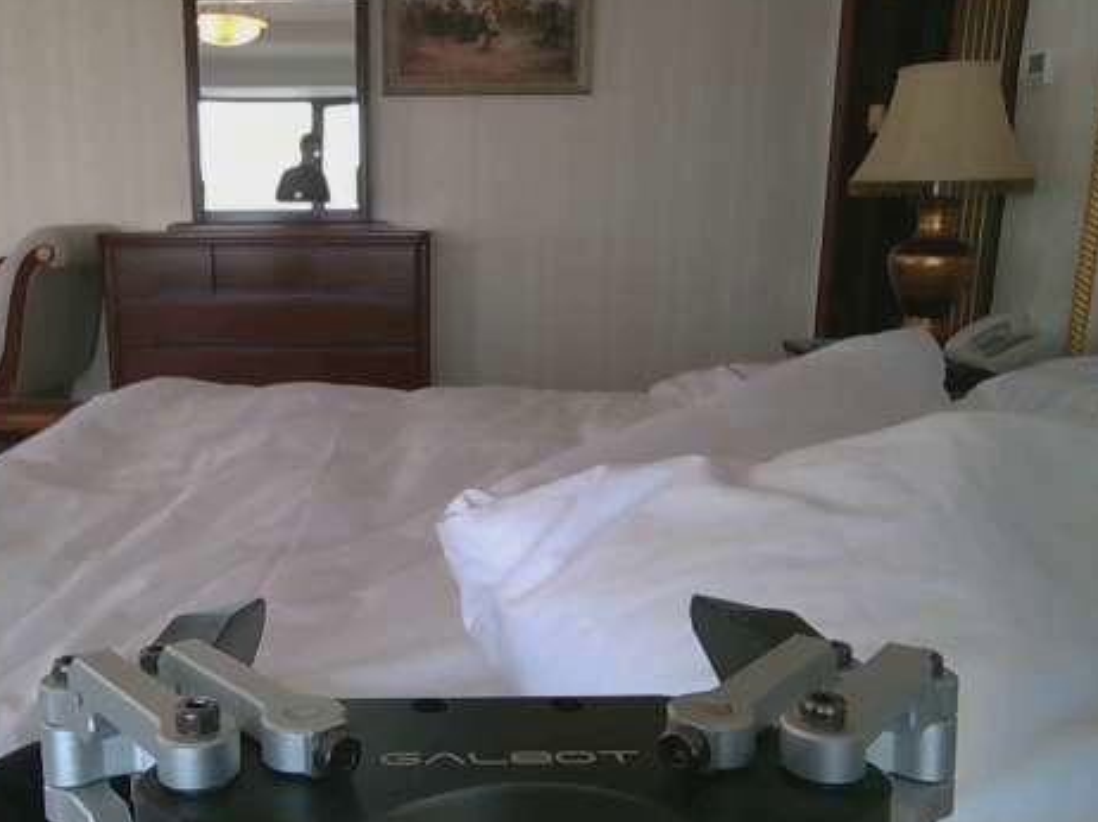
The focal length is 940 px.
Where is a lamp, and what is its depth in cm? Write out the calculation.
Location: (944, 134)
Edges: (893, 285), (994, 63)
Apparent span = √((994 − 893)² + (285 − 63)²) = 244 px
Real span ≈ 57.9 cm
Depth = focal length × real span ÷ apparent span = 940 × 57.9 ÷ 244 = 223.1 cm
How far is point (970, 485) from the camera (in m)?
0.47
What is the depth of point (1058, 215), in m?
2.25
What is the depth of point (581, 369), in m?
3.77
